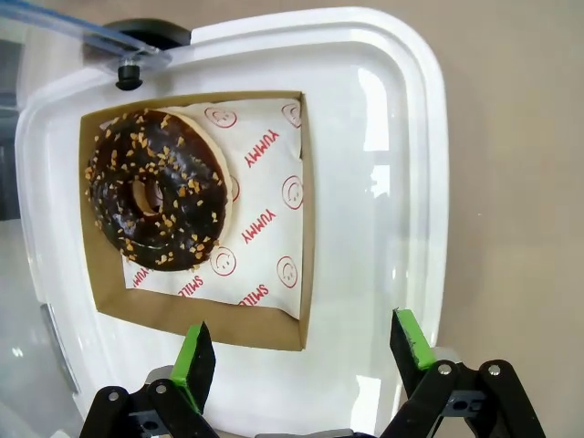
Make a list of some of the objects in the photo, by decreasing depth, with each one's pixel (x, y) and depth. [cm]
- brown cardboard tray: [241, 326], 18.4 cm
- chocolate donut: [159, 191], 18.3 cm
- white plastic tray: [373, 88], 15.9 cm

